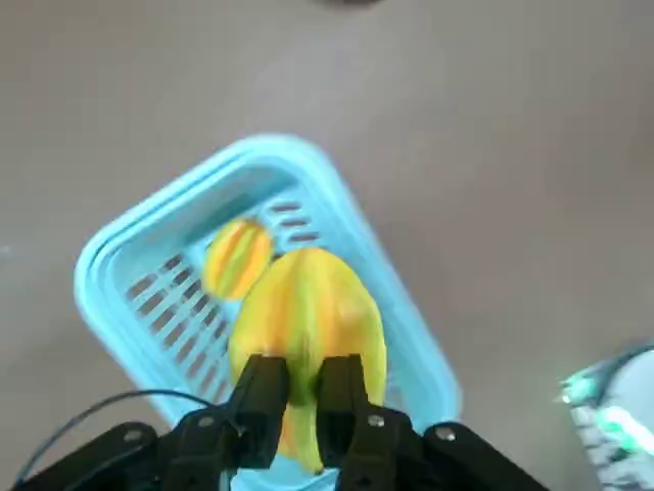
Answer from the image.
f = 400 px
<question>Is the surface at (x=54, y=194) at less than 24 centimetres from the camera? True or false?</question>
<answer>False.</answer>
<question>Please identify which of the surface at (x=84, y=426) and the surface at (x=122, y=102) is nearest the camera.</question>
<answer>The surface at (x=122, y=102).</answer>
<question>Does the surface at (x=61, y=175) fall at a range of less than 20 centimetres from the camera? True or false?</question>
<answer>False.</answer>
